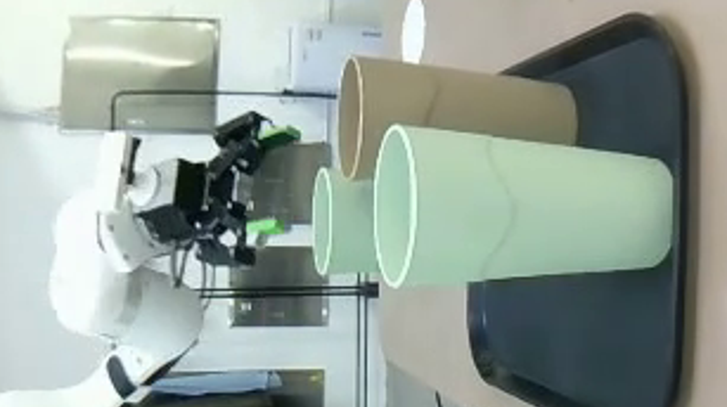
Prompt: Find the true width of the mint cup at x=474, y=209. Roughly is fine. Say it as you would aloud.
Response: seven centimetres

